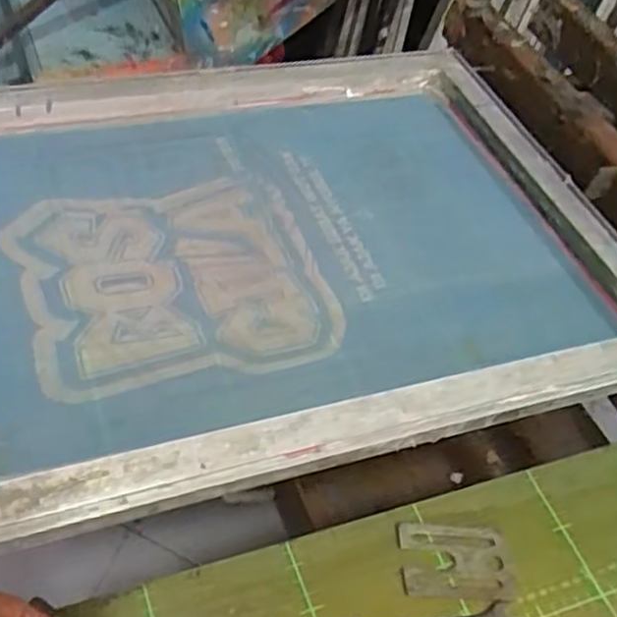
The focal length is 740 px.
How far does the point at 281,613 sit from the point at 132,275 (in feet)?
0.991

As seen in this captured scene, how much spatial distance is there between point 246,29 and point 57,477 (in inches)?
47.20

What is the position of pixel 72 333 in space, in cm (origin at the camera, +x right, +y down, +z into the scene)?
(-19.1, 2.0, 57.9)

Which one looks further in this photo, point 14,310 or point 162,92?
point 162,92

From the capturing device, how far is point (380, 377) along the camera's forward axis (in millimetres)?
623

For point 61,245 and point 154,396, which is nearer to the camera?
point 154,396

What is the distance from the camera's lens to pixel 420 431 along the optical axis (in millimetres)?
571

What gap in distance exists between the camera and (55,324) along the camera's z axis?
0.583 meters

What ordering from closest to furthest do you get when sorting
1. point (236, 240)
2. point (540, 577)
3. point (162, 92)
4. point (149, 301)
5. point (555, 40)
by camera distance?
1. point (540, 577)
2. point (149, 301)
3. point (236, 240)
4. point (162, 92)
5. point (555, 40)

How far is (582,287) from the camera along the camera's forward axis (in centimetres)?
71.1

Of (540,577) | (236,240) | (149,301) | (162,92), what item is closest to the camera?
(540,577)

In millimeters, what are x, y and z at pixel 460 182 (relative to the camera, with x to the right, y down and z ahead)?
(153, -130, 771)

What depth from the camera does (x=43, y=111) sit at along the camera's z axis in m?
0.705

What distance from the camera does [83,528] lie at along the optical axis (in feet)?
1.556

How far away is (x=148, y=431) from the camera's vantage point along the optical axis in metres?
0.537

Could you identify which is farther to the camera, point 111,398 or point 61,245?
point 61,245

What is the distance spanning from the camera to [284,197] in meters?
0.730

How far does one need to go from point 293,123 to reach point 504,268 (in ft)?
0.887

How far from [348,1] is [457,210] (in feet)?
3.585

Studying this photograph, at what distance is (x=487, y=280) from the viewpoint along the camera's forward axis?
698 mm

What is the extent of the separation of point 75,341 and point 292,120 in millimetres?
363

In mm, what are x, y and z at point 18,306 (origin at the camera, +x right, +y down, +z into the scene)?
(-239, -2, 584)

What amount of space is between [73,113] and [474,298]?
437 millimetres
